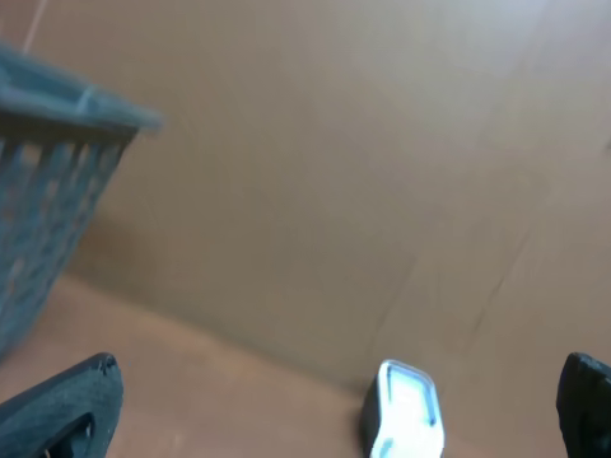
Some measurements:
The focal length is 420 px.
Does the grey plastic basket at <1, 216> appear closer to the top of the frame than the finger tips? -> Yes.
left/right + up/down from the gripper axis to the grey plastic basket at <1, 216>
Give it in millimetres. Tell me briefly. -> Shift 207 mm to the left and 33 mm down.
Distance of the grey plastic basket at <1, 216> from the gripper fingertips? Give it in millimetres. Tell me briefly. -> Looks like 265 mm.
